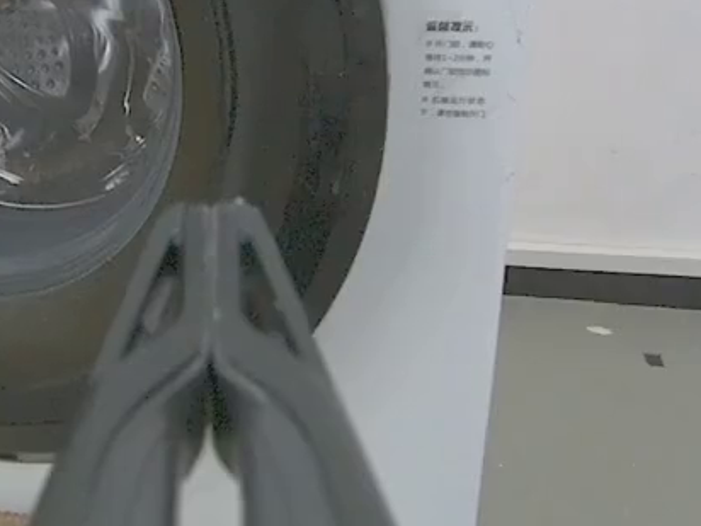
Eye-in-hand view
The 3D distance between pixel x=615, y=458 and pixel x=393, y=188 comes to 52.5 cm.
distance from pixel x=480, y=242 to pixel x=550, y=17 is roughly 50.7 cm
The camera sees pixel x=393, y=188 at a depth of 41.6 cm.
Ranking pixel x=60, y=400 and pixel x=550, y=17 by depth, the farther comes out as pixel x=550, y=17.
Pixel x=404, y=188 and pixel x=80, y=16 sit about 19.6 cm from each other.
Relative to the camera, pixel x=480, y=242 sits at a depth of 43.0 cm.
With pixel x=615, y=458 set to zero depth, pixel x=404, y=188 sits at -42.8 cm.
